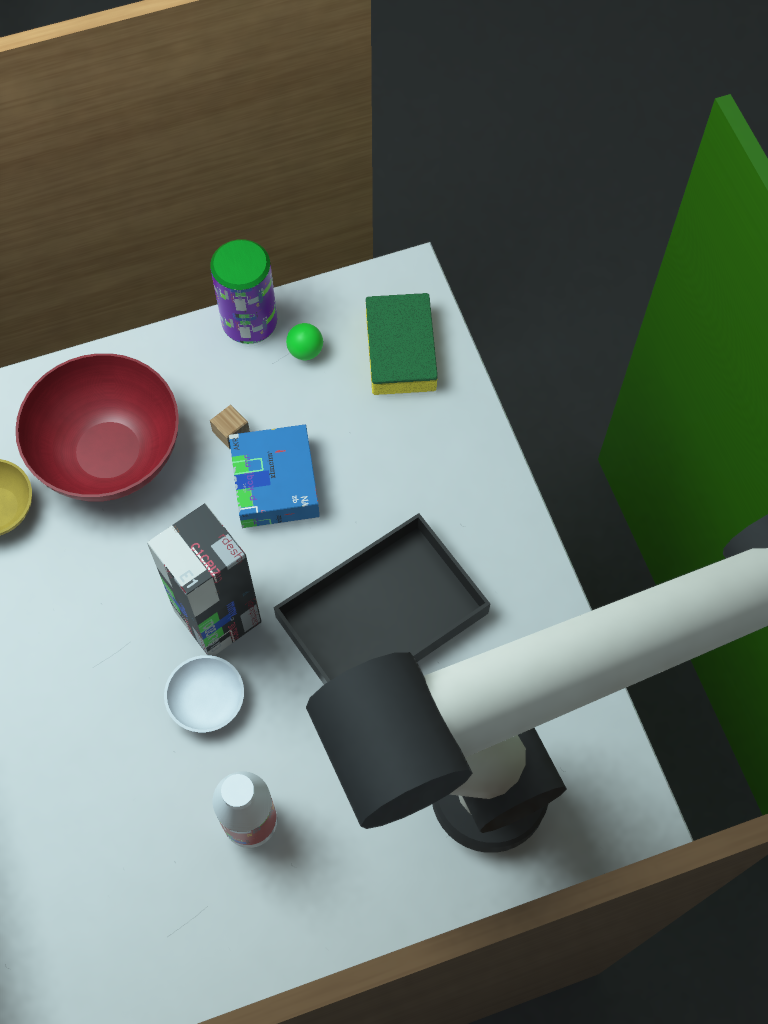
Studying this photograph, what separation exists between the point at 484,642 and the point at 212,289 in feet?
2.714

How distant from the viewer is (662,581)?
7.769ft

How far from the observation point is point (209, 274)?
6.577 feet

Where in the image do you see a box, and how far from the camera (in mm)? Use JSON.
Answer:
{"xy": [274, 476], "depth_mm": 1502}

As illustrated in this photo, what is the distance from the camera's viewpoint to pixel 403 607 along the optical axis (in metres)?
1.475

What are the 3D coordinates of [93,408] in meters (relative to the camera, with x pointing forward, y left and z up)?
(1.565, 0.330, 0.118)

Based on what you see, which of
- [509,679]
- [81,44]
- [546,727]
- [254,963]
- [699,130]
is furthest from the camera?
[699,130]

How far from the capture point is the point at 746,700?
2.152m

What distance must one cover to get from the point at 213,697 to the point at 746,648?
975 mm

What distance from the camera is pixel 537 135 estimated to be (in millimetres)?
2811

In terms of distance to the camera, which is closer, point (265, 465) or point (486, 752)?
point (486, 752)

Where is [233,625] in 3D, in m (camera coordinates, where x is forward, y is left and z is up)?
(1.422, 0.156, -0.117)

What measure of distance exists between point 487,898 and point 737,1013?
96.8 cm

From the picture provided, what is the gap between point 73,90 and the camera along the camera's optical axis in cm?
159.5

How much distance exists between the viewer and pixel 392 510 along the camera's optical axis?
60.05 inches

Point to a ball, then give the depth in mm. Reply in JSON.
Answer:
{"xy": [304, 341], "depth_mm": 1567}

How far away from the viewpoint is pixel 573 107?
9.319ft

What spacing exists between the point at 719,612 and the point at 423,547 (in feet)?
1.400

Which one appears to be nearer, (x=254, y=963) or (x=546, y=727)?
(x=254, y=963)
